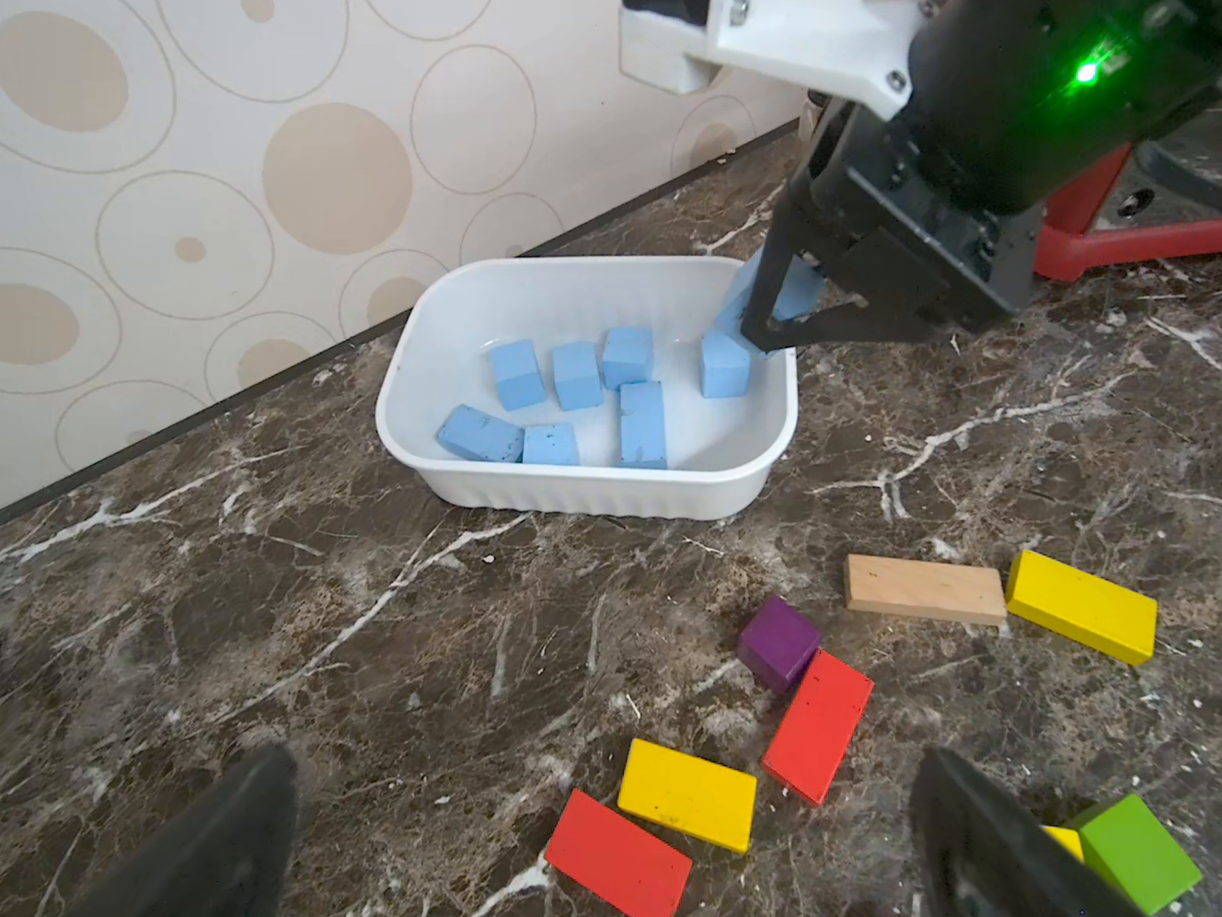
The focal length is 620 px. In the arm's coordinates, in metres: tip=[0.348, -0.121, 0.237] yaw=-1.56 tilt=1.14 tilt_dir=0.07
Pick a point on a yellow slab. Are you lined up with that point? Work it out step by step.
Yellow slab: pixel (681, 792)
Where the gripper would land if lowered vertically: (670, 882)
Offset right in the image ≈ 0.007 m
Offset up in the image ≈ 0.032 m
Image right, in the arm's axes = (cos(yaw), sin(yaw)) = (cos(-1.56), sin(-1.56)) = (0.011, -1.000)
Image up, in the arm's axes = (-sin(yaw), cos(yaw)) = (1.000, 0.011)
Move = offset right * image right + offset up * image up = 0.007 * (0.011, -1.000) + 0.032 * (1.000, 0.011) = (0.032, -0.007) m
New position = tip + move = (0.348, -0.121) + (0.032, -0.007) = (0.380, -0.128) m
Distance to move = sqrt(0.032^2 + (-0.007)^2) = 0.033 m
Lined up (within 0.02 m)? 0.033 >= 0.02, so no
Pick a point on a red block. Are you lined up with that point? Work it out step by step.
Red block: pixel (614, 857)
Where the gripper would land if lowered vertically: (670, 882)
Offset right in the image ≈ -0.024 m
Offset up in the image ≈ 0.009 m
Image right, in the arm's axes = (cos(yaw), sin(yaw)) = (cos(-1.56), sin(-1.56)) = (0.011, -1.000)
Image up, in the arm's axes = (-sin(yaw), cos(yaw)) = (1.000, 0.011)
Move = offset right * image right + offset up * image up = -0.024 * (0.011, -1.000) + 0.009 * (1.000, 0.011) = (0.009, 0.024) m
New position = tip + move = (0.348, -0.121) + (0.009, 0.024) = (0.357, -0.097) m
Distance to move = sqrt(0.009^2 + 0.024^2) = 0.026 m
Lined up (within 0.02 m)? 0.026 >= 0.02, so no
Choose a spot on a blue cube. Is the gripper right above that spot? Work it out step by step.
Blue cube: pixel (577, 358)
Where the gripper would land if lowered vertically: (670, 882)
Offset right in the image ≈ -0.042 m
Offset up in the image ≈ 0.273 m
Image right, in the arm's axes = (cos(yaw), sin(yaw)) = (cos(-1.56), sin(-1.56)) = (0.011, -1.000)
Image up, in the arm's axes = (-sin(yaw), cos(yaw)) = (1.000, 0.011)
Move = offset right * image right + offset up * image up = -0.042 * (0.011, -1.000) + 0.273 * (1.000, 0.011) = (0.273, 0.045) m
New position = tip + move = (0.348, -0.121) + (0.273, 0.045) = (0.621, -0.076) m
Distance to move = sqrt(0.273^2 + 0.045^2) = 0.277 m
Lined up (within 0.02 m)? 0.277 >= 0.02, so no
